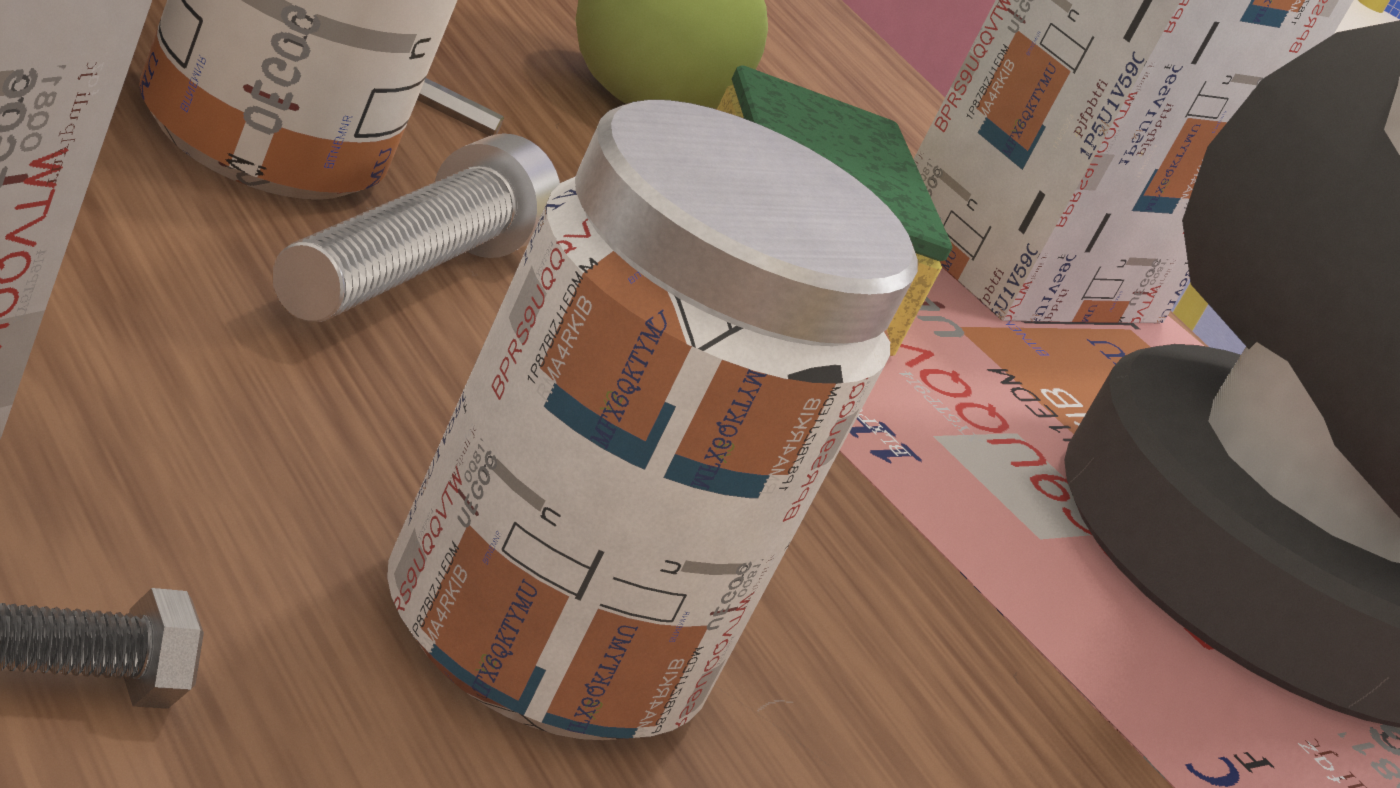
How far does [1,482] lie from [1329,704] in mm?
345

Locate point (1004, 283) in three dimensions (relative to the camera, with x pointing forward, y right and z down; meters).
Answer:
(0.764, 0.097, -0.035)

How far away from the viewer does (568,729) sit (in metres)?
0.470

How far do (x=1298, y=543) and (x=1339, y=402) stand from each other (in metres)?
0.038

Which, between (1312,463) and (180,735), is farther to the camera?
(1312,463)

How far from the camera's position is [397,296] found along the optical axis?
607 mm

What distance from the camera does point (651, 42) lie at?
755 millimetres

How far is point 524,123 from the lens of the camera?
2.424 ft

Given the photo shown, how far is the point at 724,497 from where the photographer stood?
0.447 meters

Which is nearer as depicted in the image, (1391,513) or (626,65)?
(1391,513)

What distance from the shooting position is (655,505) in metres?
0.446

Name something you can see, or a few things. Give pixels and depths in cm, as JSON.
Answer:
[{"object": "jar", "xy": [648, 421], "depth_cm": 43.8}]

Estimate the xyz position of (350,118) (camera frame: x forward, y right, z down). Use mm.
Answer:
(616, -90, -71)

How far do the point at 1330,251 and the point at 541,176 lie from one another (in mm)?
206

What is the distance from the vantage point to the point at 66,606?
44.7 cm

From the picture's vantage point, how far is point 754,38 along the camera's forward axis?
0.769 m

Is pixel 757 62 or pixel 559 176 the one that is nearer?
pixel 559 176

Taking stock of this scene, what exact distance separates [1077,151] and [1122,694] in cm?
21.4
